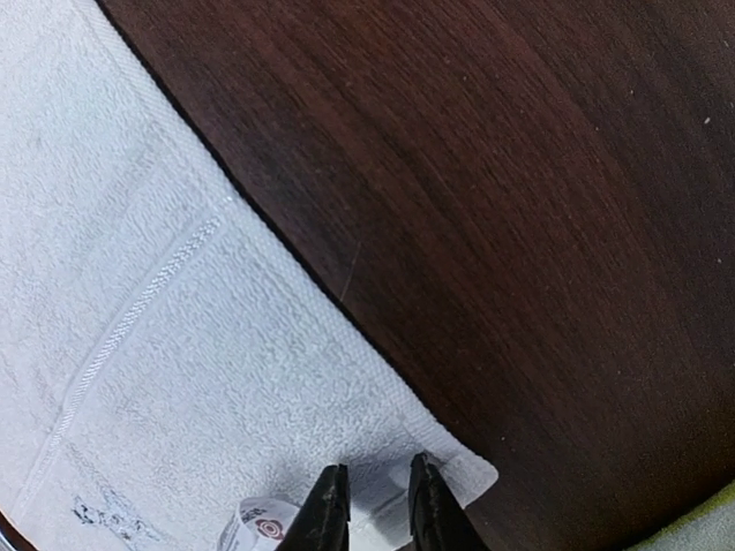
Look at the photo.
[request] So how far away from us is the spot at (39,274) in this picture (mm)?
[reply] 93
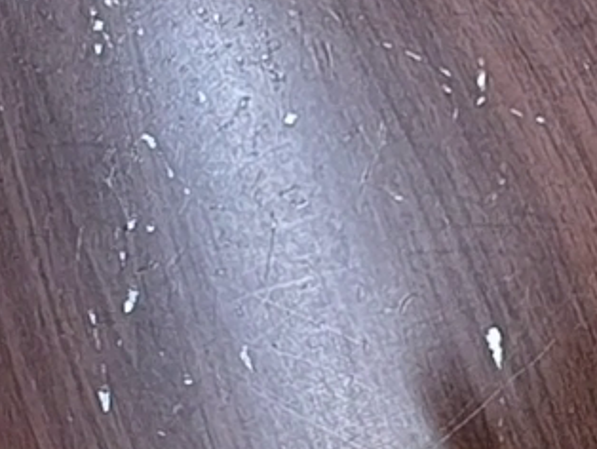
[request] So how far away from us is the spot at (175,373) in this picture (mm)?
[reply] 175
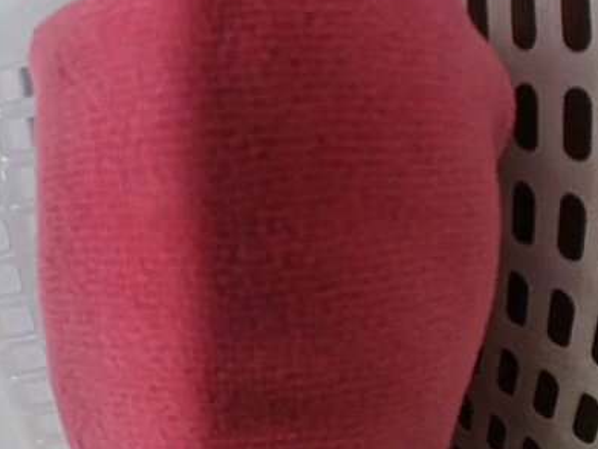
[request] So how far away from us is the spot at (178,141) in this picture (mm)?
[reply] 47
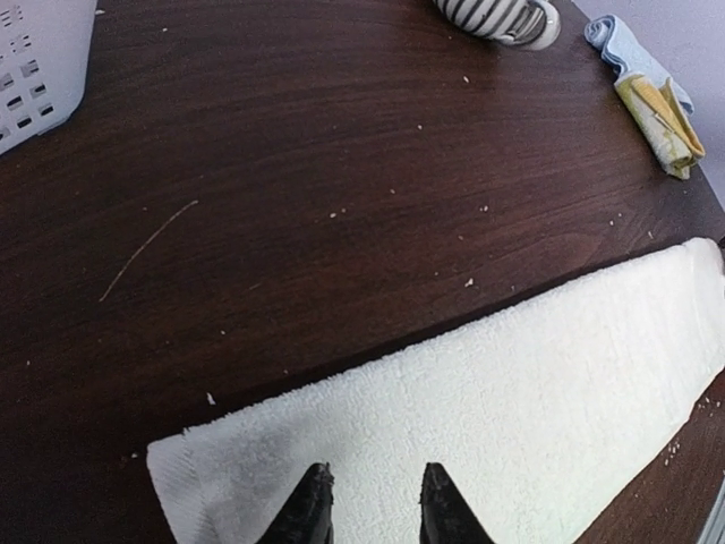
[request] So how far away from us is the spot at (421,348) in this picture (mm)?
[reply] 149
